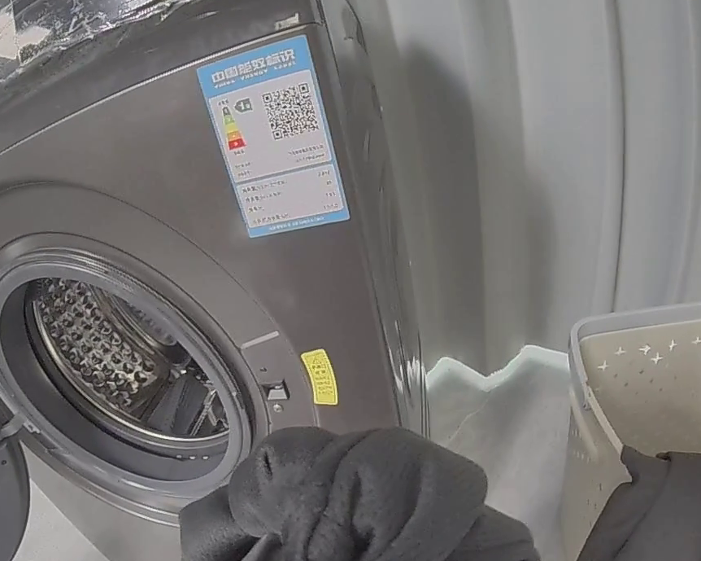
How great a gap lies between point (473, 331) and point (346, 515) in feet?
2.965

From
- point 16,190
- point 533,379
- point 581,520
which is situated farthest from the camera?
point 533,379

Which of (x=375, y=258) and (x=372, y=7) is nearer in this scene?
(x=375, y=258)

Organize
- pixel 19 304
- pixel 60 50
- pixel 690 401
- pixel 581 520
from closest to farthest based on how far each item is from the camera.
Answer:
pixel 60 50
pixel 19 304
pixel 581 520
pixel 690 401

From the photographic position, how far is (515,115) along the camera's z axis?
0.765 m

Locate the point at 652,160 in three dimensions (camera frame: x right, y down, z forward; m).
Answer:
(0.603, -0.243, 0.741)

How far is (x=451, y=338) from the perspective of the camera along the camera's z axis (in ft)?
3.212

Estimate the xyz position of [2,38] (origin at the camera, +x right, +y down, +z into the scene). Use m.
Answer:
(-0.237, -0.175, 0.215)

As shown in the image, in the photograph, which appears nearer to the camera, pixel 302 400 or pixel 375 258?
pixel 375 258

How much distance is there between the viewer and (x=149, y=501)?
475 mm

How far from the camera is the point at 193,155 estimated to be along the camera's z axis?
0.826 feet

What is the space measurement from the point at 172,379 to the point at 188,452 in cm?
26.8

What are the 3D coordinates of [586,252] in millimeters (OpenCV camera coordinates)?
(489, -61, 824)

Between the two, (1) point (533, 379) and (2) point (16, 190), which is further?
(1) point (533, 379)

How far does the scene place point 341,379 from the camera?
1.065ft

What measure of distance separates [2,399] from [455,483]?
1.984ft

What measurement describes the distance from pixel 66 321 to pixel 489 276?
29.85 inches

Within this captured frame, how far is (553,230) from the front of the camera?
850 millimetres

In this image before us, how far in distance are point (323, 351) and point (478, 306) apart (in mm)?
644

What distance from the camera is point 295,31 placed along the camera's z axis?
21.3 centimetres

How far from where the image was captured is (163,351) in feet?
2.477

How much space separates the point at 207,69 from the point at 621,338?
0.577m

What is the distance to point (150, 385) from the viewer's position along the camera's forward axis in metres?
0.715
